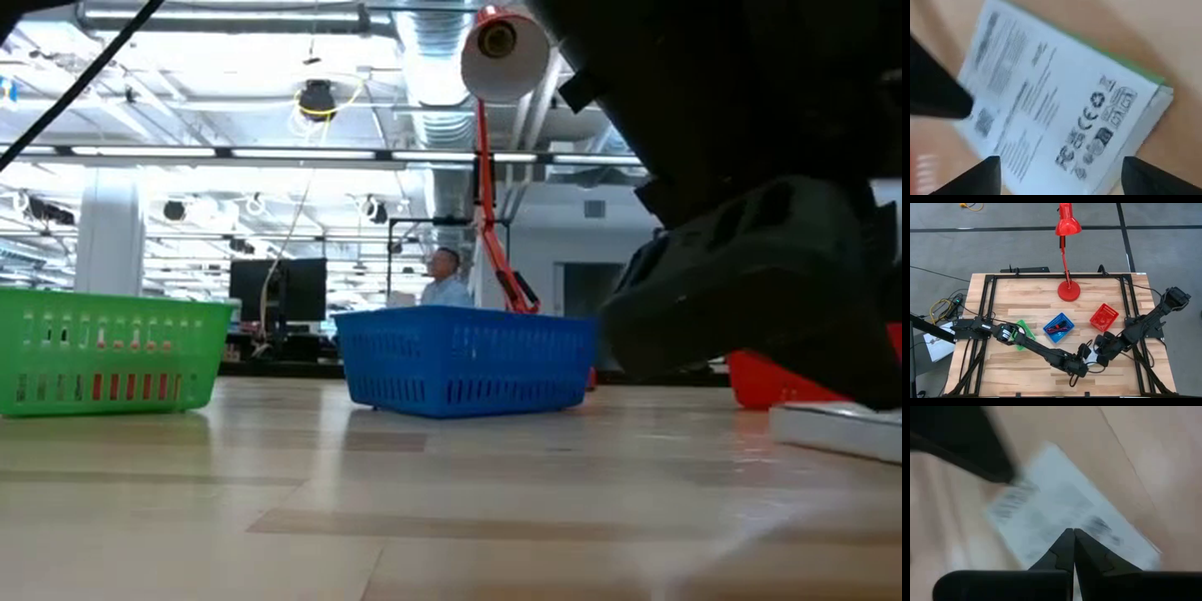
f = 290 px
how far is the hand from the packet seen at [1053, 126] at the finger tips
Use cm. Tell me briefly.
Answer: About 4.6 centimetres straight-line.
